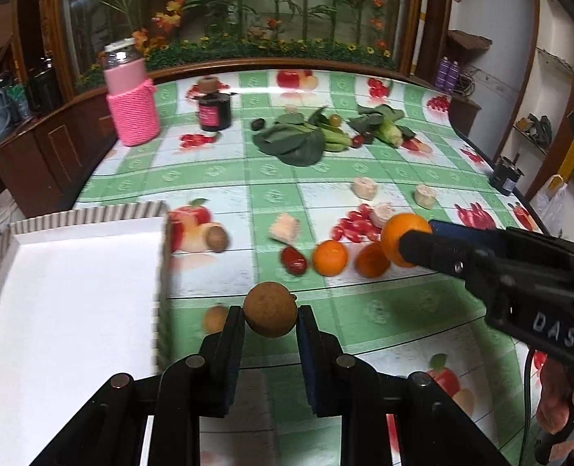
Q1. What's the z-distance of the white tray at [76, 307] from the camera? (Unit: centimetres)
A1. It's about 15.6 centimetres away.

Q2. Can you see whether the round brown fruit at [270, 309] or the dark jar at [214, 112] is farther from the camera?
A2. The dark jar is deeper.

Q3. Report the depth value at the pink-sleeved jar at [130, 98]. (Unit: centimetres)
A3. I'd estimate 29.0 centimetres.

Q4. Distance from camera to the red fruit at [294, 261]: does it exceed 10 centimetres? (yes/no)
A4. yes

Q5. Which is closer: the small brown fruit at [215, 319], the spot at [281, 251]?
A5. The small brown fruit at [215, 319] is closer.

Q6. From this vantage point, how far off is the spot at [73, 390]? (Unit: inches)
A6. Its depth is about 4.3 inches.

